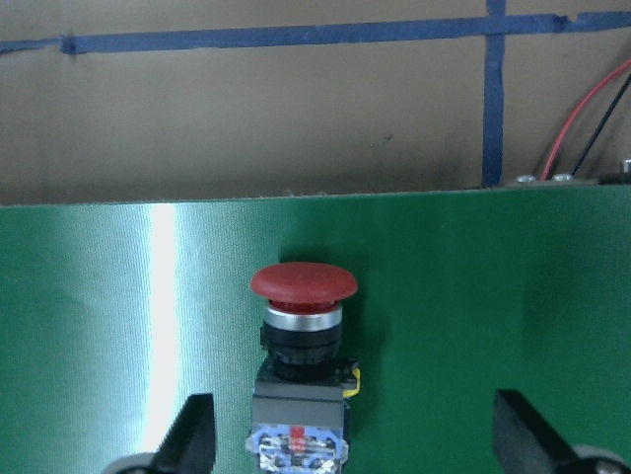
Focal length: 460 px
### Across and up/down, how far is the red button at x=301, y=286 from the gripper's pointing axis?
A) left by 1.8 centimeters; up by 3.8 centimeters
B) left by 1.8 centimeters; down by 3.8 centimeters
A) left by 1.8 centimeters; up by 3.8 centimeters

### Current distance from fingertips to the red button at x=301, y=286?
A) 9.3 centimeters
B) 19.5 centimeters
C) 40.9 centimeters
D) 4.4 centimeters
D) 4.4 centimeters

